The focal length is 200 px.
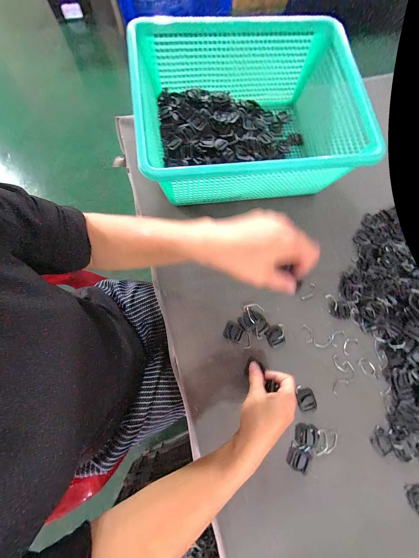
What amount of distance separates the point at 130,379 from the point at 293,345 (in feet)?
1.096

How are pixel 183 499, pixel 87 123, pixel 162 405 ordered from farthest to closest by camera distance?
pixel 162 405
pixel 87 123
pixel 183 499

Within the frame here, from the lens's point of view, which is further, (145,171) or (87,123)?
(87,123)

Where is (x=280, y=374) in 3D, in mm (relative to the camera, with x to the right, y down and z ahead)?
(110, 148, 305)

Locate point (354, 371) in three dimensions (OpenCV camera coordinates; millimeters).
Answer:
(262, 167, 358)

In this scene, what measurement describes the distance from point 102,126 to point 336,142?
17.12 inches

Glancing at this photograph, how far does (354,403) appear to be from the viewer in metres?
0.346

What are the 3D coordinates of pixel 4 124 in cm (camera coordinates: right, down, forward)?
(-36.5, -27.6, 35.3)

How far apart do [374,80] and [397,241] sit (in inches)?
18.31

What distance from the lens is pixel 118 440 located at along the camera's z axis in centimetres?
36.8

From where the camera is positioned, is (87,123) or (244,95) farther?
(244,95)

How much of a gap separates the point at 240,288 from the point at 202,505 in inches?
10.97

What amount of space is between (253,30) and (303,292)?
487 mm

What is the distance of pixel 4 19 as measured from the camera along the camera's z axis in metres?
0.201

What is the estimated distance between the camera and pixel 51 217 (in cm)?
22.9

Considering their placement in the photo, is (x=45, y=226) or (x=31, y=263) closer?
(x=45, y=226)

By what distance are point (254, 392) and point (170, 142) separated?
18.47 inches

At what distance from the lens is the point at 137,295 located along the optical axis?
45.2 cm

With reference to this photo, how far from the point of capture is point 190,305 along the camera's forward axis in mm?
373

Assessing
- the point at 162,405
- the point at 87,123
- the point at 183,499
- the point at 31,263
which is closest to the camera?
the point at 183,499

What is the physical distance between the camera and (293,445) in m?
0.326

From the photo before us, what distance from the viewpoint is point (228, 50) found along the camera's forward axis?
37.6 cm

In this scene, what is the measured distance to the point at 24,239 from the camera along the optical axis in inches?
9.07
